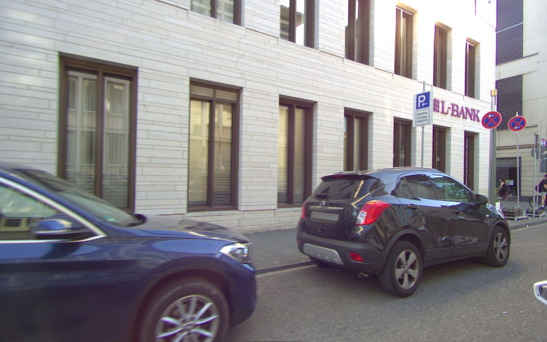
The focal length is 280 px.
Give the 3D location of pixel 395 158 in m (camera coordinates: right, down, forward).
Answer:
(4.57, -0.53, 10.65)

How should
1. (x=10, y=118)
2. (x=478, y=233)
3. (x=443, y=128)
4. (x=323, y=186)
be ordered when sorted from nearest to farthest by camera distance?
(x=323, y=186), (x=478, y=233), (x=10, y=118), (x=443, y=128)

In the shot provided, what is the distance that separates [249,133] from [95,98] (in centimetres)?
342

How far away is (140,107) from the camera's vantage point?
5905 mm

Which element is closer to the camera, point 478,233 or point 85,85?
point 478,233

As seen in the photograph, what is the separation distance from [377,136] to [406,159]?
2.16 metres

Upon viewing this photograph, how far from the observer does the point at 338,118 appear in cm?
874

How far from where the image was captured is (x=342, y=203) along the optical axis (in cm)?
385

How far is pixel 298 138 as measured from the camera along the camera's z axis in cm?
859

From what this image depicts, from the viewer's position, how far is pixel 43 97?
16.6 feet

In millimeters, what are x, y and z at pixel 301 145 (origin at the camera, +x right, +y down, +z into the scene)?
(814, -822, 8686)

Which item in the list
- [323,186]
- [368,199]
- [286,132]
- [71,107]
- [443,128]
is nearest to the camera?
[368,199]

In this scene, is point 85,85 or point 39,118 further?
point 85,85

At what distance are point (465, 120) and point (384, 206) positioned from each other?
38.9ft

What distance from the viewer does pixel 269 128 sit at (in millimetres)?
7483

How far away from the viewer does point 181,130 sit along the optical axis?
6.35 m

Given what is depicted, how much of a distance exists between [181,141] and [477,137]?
13.6m

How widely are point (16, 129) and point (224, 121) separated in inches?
159

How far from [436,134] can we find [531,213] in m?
5.13

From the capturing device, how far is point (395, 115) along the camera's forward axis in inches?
406

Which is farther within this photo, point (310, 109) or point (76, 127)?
point (310, 109)

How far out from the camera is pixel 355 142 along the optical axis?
32.8 ft

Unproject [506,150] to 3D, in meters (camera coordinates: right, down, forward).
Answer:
(19.04, -1.83, 23.15)
